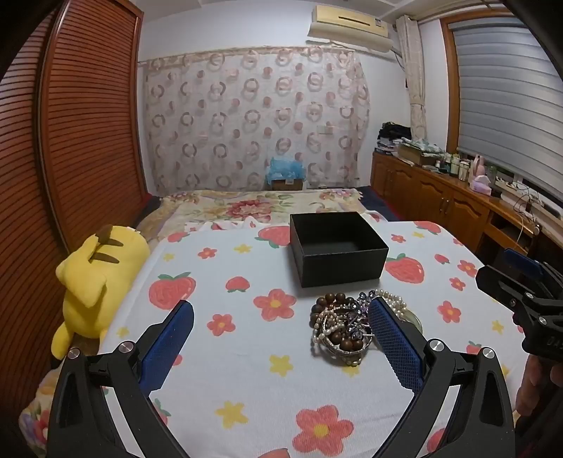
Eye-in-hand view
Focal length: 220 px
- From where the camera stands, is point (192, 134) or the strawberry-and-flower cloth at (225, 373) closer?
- the strawberry-and-flower cloth at (225, 373)
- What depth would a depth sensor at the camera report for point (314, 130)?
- 196.4 cm
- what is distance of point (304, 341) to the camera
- 22.7 cm
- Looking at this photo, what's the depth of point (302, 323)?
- 24.9 cm
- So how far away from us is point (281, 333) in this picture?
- 23.8 cm
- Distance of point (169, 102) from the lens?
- 160.8 cm
